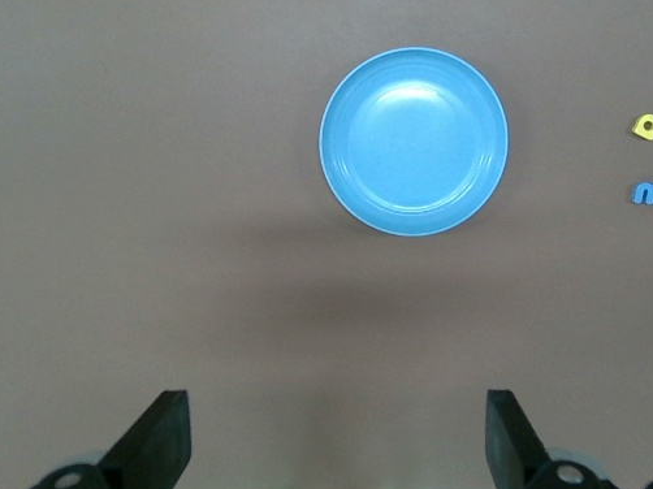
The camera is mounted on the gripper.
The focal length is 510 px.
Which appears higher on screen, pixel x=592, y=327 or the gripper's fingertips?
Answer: Pixel x=592, y=327
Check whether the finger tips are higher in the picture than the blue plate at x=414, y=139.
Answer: No
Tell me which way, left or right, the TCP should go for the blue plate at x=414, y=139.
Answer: Right
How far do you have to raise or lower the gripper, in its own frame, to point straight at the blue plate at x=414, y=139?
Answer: Up 10.5 centimetres
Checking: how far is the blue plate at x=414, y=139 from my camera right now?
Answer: 54.1 centimetres
